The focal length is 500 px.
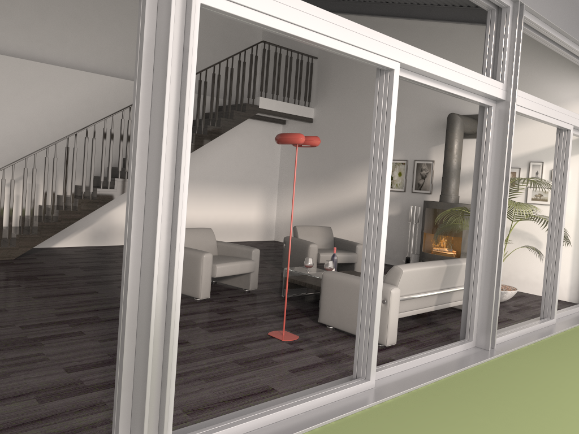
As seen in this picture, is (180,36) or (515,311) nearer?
(180,36)

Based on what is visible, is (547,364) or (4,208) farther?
(4,208)

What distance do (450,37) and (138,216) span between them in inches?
298

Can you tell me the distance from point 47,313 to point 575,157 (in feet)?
22.4

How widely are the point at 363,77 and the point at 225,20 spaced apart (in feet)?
12.4

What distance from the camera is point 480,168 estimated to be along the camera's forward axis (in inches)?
176

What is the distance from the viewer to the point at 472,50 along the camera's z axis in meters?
8.13

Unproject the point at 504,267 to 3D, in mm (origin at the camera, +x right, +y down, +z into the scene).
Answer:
(3275, 1057, 7627)

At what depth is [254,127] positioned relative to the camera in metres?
11.0

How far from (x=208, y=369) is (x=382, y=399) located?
4.02 ft

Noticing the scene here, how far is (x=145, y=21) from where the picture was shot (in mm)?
2214

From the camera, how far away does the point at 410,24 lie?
9.04 meters

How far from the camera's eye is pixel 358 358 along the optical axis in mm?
3448

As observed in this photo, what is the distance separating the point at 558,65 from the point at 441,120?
1940 millimetres

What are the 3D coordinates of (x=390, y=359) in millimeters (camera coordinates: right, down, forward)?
(816, 1311, 4052)

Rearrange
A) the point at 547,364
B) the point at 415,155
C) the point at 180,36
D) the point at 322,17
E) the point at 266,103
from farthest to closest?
the point at 266,103, the point at 415,155, the point at 547,364, the point at 322,17, the point at 180,36

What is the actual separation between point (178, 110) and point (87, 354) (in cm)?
233

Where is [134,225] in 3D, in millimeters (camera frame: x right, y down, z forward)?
(-694, 124, 2249)

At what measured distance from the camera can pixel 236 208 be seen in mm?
10842

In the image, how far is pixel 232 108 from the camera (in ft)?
32.6

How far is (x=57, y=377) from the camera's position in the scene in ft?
10.7

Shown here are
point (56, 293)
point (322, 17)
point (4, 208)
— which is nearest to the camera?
point (322, 17)

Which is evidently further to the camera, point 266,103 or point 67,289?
point 266,103
